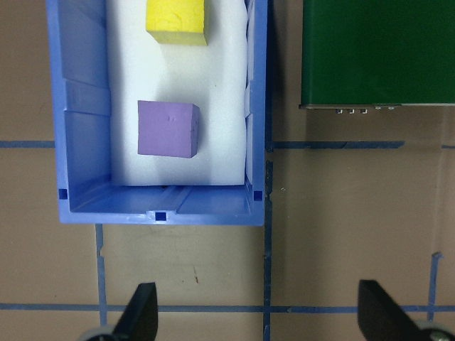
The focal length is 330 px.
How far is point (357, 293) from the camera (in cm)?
47.2
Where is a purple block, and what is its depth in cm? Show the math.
Pixel: (168, 124)
Endpoints: (138, 127), (196, 131)
Size in pixels = √((196 − 138)² + (131 − 127)²) = 58 px
True size ≈ 6.5 cm
Distance = focal length × true size ÷ size in pixels = 330 × 6.5 ÷ 58 = 37.0 cm
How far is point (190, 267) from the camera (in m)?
0.47
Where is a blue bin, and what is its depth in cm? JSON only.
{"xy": [89, 198], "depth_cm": 36.8}
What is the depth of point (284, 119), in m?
0.44
